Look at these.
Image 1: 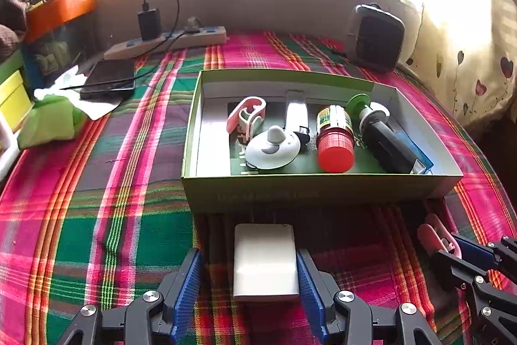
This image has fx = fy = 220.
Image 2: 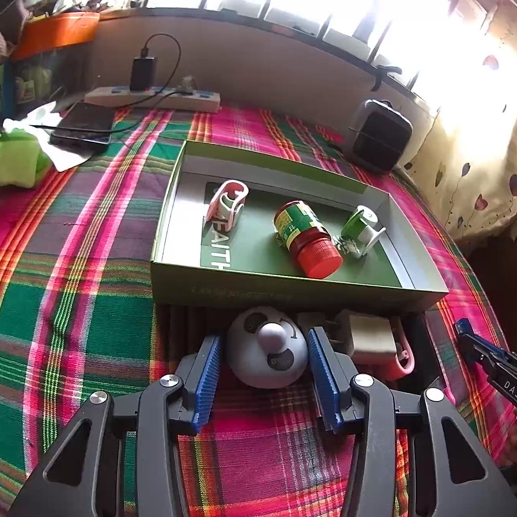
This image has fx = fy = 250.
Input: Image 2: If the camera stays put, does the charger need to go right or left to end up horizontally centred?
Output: left
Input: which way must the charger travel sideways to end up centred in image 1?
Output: right
